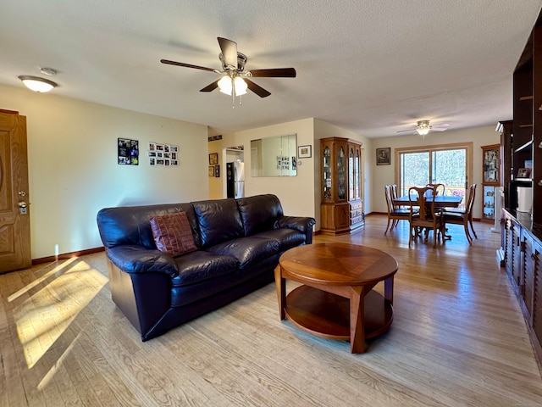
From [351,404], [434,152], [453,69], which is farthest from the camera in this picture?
[434,152]

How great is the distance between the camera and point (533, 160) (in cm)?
226

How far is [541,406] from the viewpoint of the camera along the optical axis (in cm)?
127

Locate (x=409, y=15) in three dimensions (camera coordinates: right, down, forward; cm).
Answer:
(108, -146, 203)

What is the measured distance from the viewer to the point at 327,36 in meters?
2.30

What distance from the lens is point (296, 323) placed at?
72.8 inches

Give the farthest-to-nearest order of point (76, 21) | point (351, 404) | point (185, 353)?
point (76, 21)
point (185, 353)
point (351, 404)

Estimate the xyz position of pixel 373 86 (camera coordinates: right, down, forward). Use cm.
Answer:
(138, -159, 353)

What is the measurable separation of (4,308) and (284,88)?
3.83 metres

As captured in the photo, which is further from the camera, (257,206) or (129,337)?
(257,206)

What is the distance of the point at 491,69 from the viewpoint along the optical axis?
3004 mm

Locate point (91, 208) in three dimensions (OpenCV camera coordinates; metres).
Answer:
(-2.91, 0.08, 4.23)

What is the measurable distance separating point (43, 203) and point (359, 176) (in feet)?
20.5

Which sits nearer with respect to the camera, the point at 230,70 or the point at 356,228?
the point at 230,70

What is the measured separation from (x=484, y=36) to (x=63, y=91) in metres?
5.02

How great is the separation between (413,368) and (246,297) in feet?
4.88

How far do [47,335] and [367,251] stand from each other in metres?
2.60

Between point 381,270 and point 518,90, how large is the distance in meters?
2.94

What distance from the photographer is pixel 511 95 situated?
3994 mm

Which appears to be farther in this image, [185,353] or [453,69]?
[453,69]

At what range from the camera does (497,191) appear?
587cm

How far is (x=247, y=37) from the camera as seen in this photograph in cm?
232

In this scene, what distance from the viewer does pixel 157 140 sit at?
4980mm
